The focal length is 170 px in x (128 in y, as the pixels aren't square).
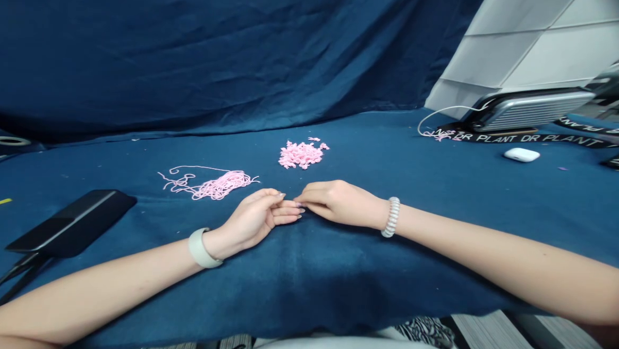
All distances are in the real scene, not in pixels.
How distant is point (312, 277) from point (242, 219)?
0.410 feet

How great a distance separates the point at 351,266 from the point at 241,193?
24.7cm

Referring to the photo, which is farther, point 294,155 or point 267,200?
point 294,155

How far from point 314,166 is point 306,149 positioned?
0.073 m

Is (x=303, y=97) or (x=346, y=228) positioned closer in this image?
(x=346, y=228)

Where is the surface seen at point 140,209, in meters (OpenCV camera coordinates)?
(-0.324, 0.089, 0.304)

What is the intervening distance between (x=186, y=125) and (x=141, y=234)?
1.746ft

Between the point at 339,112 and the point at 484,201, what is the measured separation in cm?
51.6

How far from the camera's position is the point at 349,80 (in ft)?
1.645

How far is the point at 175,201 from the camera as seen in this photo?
0.322 m

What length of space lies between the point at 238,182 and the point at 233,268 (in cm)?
20.2

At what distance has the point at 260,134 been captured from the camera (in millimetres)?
555

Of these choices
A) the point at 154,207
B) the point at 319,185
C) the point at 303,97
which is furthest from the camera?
the point at 303,97

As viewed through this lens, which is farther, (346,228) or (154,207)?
(154,207)

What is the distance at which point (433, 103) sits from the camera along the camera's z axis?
0.628 metres

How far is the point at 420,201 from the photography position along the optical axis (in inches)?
12.03

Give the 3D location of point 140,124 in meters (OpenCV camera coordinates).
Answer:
(-0.638, -0.249, 0.591)

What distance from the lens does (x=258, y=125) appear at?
583 mm

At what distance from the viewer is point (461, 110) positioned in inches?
21.90

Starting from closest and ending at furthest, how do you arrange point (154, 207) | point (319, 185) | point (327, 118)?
1. point (319, 185)
2. point (154, 207)
3. point (327, 118)

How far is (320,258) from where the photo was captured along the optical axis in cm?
22.3

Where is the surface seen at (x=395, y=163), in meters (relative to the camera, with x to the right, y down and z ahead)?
(0.191, -0.033, 0.386)

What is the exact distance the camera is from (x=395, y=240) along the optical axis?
0.803 feet
